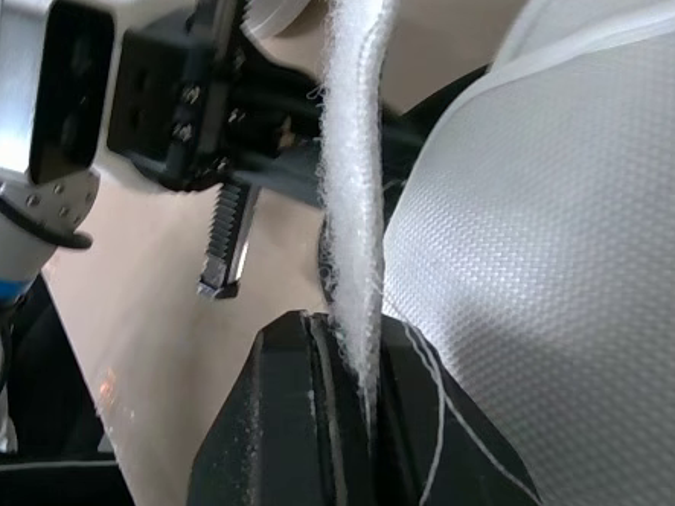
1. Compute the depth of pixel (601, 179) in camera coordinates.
approximately 9.9 centimeters
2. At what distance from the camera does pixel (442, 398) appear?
approximately 6.7 centimeters
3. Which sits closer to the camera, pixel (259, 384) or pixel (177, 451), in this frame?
pixel (259, 384)
